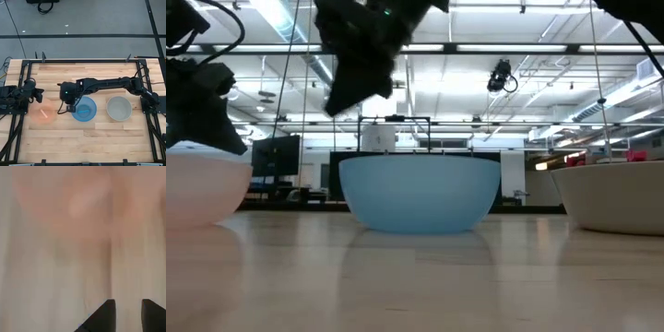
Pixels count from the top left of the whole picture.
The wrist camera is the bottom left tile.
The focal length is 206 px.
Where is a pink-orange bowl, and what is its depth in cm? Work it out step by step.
Location: (95, 194)
Edges: (18, 200), (159, 200)
Size in pixels = 159 - 18 = 141 px
Physical size ≈ 20.4 cm
Distance = focal length * physical size / size in pixels = 206 * 20.4 / 141 = 29.8 cm
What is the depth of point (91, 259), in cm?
27.1
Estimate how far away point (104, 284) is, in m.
0.261
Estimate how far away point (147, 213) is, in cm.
28.5
